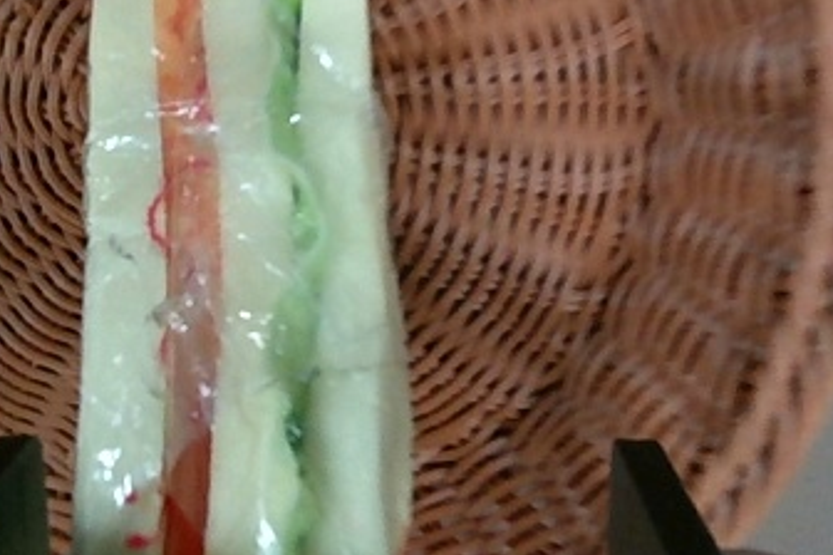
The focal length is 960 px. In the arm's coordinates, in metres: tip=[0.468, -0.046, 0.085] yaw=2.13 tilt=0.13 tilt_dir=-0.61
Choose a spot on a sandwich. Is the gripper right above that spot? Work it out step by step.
Sandwich: at (246, 286)
Where the gripper would land: (334, 454)
Gap right in the picture ≈ -0.010 m
Gap up in the picture ≈ 0.035 m
Picture right, in the arm's axes = (cos(yaw), sin(yaw)) = (cos(2.13), sin(2.13)) = (-0.531, 0.848)
Picture up, in the arm's axes = (-sin(yaw), cos(yaw)) = (-0.848, -0.531)
Move = gap right * picture right + gap up * picture up = -0.010 * (-0.531, 0.848) + 0.035 * (-0.848, -0.531) = (-0.024, -0.027) m
New position = tip + move = (0.468, -0.046) + (-0.024, -0.027) = (0.444, -0.073) m
Distance to move = sqrt((-0.024)^2 + (-0.027)^2) = 0.036 m
Lined up (within 0.02 m)? 0.036 >= 0.02, so no
